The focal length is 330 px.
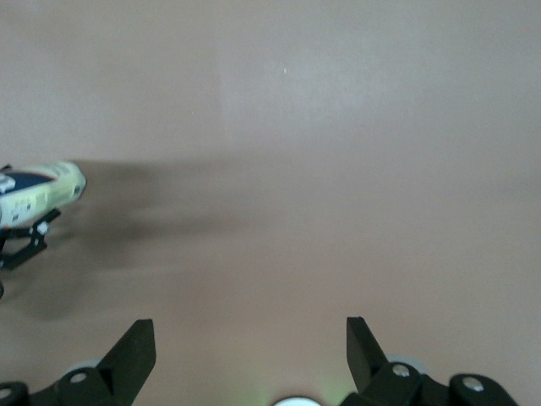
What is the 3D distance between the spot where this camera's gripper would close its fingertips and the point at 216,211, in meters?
0.455

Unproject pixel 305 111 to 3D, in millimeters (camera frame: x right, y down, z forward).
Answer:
(57, -161, 567)

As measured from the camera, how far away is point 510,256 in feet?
2.113

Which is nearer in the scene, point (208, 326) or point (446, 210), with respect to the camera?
point (446, 210)

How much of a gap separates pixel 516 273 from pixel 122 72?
0.834m

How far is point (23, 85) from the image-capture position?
0.546 metres

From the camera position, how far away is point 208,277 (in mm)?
639

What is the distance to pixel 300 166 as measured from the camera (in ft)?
1.937

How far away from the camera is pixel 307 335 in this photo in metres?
0.676

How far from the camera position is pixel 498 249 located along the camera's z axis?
2.099 feet

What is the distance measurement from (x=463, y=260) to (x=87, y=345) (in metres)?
0.784

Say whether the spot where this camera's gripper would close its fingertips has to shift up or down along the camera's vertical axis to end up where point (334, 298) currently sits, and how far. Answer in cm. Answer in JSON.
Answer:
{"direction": "down", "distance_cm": 12.9}

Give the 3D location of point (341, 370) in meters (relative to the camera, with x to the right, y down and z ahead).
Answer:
(0.148, 0.356, 0.699)

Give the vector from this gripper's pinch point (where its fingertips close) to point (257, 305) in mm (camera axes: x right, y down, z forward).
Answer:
(-19, 144, 493)

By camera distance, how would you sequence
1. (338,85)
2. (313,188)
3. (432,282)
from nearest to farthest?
(338,85)
(313,188)
(432,282)

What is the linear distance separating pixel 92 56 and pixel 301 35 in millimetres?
348

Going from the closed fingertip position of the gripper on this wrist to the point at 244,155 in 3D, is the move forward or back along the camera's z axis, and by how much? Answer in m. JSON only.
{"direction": "forward", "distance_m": 0.419}

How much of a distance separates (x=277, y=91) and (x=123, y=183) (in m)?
0.319

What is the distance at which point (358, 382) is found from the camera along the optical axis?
0.420ft

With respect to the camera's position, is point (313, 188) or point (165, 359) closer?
point (313, 188)

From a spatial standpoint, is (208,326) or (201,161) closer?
(201,161)

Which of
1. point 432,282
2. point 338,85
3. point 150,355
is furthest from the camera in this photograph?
point 432,282

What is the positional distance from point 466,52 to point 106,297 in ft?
2.622

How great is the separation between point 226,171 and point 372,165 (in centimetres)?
26.5

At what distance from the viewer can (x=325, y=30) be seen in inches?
21.13

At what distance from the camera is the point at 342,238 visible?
626 millimetres

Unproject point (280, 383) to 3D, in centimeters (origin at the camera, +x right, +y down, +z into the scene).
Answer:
(1.7, 38.8, 70.4)
